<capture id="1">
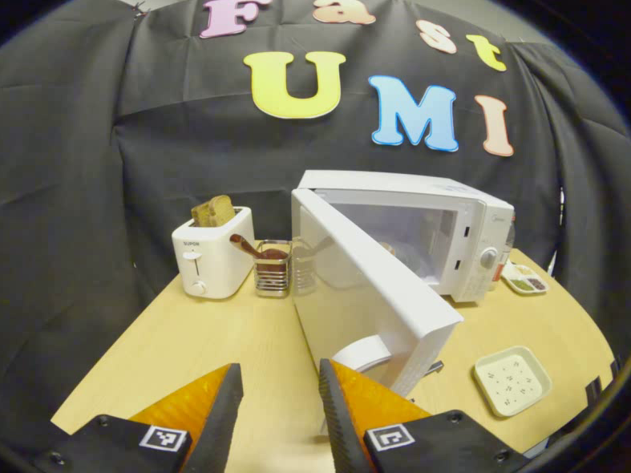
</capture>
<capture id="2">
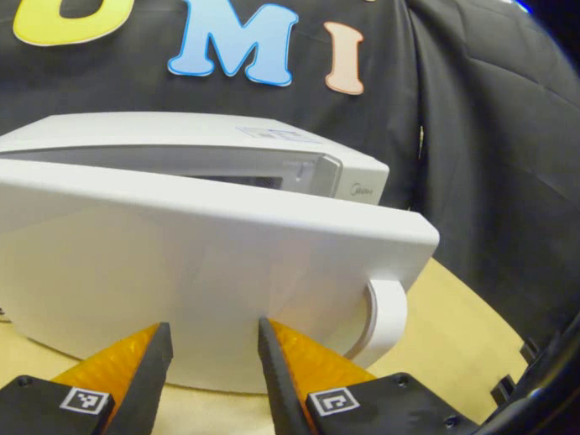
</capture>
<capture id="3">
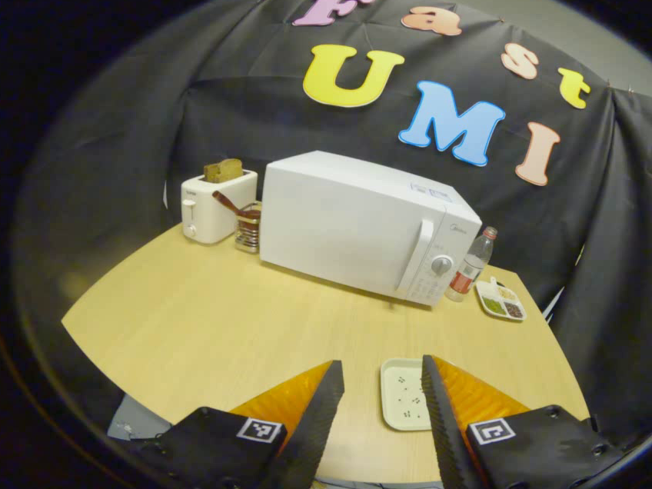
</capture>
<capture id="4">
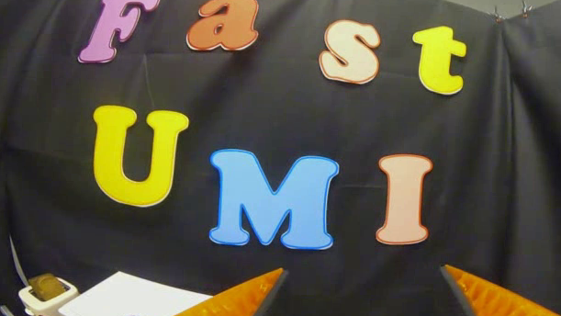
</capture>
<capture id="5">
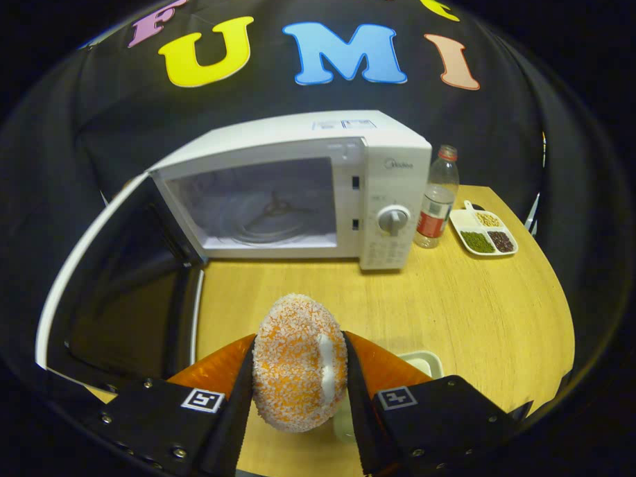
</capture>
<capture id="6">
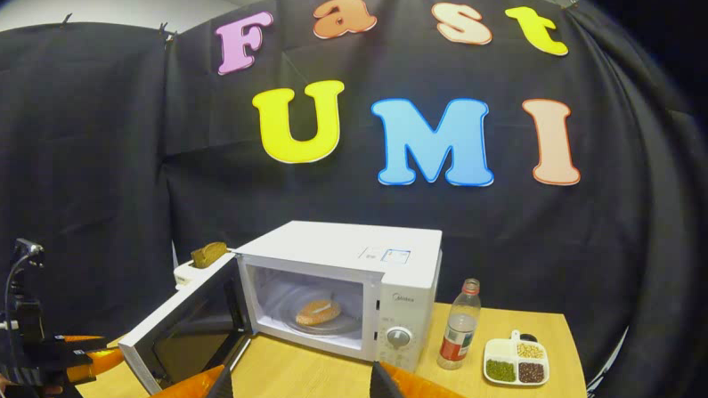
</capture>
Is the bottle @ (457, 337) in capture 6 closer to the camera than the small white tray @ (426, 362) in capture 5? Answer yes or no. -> no
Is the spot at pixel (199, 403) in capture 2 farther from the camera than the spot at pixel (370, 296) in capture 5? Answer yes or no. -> no
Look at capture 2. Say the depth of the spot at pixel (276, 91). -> 73.1 cm
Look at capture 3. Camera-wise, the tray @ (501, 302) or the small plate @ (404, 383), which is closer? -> the small plate
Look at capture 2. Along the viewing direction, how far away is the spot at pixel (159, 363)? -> 9.6 cm
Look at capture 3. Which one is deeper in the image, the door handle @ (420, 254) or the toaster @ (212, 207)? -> the toaster
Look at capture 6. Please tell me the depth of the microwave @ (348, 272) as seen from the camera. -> 46.9 cm
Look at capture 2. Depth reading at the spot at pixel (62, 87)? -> 36.9 cm
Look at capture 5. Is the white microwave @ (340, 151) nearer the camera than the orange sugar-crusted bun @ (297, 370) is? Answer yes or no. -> no
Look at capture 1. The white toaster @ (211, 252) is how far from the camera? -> 48.0 cm
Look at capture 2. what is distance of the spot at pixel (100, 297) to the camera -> 13.2 cm
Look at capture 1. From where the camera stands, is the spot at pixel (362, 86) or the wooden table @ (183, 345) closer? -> the wooden table @ (183, 345)
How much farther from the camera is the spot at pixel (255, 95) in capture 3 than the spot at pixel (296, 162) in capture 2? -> 49.6 cm
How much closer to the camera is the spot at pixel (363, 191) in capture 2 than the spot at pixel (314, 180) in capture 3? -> 19.0 cm
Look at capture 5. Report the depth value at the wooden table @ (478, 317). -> 27.5 cm
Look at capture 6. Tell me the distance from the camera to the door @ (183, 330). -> 33.1 cm
